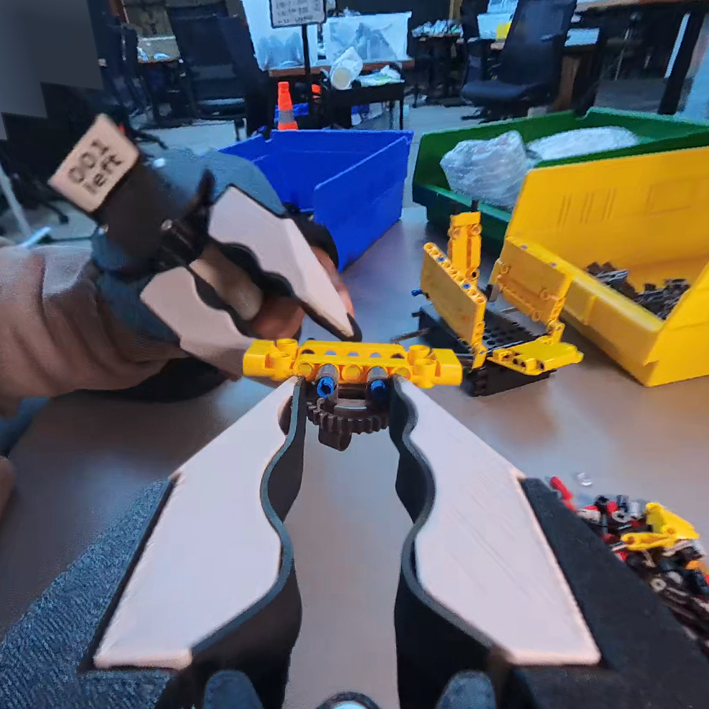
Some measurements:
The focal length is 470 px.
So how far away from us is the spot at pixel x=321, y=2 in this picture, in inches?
The spot at pixel x=321, y=2 sits about 80.7 in away.
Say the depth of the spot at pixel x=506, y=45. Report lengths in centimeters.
Estimated at 367.4 cm.
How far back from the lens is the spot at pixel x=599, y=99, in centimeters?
511.9 cm, roughly.
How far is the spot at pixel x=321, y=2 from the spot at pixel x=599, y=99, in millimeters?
Looks like 4140 mm.
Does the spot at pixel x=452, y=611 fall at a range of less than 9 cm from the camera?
yes
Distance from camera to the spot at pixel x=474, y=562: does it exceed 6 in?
no
